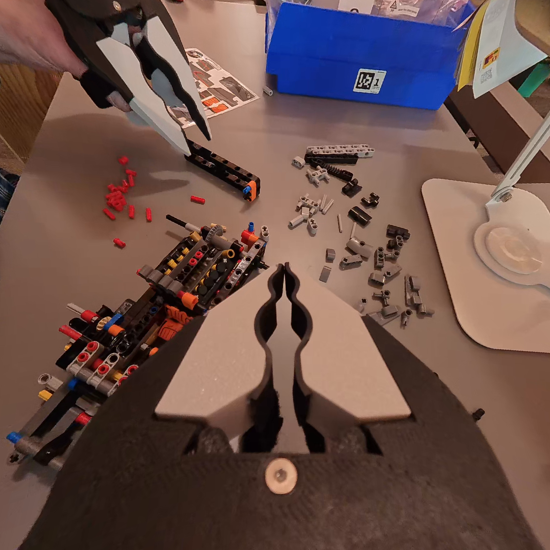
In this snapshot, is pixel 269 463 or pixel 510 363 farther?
pixel 510 363

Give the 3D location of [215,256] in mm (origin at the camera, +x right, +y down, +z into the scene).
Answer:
(-51, -14, 233)

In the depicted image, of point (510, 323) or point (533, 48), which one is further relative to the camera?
point (533, 48)

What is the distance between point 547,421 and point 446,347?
0.093m

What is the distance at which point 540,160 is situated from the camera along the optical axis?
1.325ft

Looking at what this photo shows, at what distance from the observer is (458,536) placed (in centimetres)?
3.9

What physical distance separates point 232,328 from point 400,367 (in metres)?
0.052

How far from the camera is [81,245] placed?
262 mm

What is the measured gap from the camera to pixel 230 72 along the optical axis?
448 millimetres

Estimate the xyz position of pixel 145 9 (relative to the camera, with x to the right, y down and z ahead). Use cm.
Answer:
(-11.5, -23.4, 25.7)

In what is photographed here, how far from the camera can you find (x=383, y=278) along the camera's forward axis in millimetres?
263

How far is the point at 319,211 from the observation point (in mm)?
312

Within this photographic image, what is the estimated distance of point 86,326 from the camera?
20.0 cm

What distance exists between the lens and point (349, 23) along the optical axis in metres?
0.350

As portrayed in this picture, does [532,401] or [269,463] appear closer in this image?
[269,463]

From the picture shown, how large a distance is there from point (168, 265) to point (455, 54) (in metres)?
0.468

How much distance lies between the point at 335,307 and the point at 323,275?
167mm
